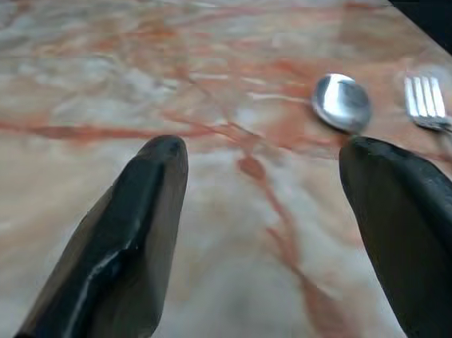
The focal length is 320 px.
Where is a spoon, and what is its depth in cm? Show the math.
Pixel: (339, 100)
Endpoints: (315, 91), (370, 114)
Span in pixels = sqrt((370 - 315)**2 + (114 - 91)**2) = 60 px
Physical span ~ 4.1 cm
Distance from the camera = focal length * physical span / span in pixels = 320 * 4.1 / 60 = 21.9 cm
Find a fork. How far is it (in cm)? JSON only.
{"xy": [423, 95], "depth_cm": 24.3}
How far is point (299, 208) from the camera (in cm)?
15.5
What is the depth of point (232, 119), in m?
0.225
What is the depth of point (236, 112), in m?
0.233
